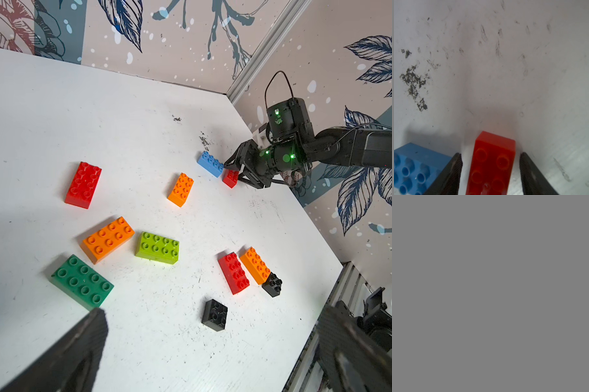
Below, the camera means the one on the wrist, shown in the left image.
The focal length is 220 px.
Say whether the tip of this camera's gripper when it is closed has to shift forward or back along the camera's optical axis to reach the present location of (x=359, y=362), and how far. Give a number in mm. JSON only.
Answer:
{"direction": "back", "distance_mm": 29}

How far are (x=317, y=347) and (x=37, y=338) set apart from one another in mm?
475

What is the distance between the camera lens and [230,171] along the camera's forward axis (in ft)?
1.82

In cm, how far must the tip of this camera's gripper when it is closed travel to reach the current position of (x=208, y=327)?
28.6

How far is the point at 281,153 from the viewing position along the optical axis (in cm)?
42.7

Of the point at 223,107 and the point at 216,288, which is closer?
the point at 216,288

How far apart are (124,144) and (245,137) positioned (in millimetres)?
455

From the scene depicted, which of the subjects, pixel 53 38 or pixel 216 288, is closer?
pixel 216 288

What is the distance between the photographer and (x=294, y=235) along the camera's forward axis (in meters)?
0.61

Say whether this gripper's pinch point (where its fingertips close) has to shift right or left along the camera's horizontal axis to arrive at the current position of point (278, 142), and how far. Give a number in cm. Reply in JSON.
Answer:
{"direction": "right", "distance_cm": 16.4}

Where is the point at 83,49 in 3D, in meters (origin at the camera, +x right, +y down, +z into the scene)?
(-0.252, -0.310, 0.510)

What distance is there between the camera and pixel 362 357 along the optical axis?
66mm

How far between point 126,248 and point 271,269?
12.57 inches

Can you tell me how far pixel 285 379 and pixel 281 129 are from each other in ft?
1.36

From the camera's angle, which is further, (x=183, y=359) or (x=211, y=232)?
(x=211, y=232)

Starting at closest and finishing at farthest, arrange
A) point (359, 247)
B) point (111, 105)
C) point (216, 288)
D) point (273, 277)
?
1. point (216, 288)
2. point (273, 277)
3. point (111, 105)
4. point (359, 247)

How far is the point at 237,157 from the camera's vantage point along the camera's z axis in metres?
0.50

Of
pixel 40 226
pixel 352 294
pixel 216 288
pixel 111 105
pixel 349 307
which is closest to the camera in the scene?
pixel 40 226

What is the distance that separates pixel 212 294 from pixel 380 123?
61.6 cm

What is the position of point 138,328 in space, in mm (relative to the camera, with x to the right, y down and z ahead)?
(-73, 161, 298)

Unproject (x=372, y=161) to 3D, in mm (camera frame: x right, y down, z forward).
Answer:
(284, -52, 330)

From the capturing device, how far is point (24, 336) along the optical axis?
24.3 cm

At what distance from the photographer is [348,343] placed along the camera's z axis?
0.07 meters

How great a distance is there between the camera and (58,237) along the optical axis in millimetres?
305

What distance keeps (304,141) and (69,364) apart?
0.42 m

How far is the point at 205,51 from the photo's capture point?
68.4 centimetres

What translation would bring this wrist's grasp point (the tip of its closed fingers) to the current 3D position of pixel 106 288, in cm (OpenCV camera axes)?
(-11.6, 5.8, 18.8)
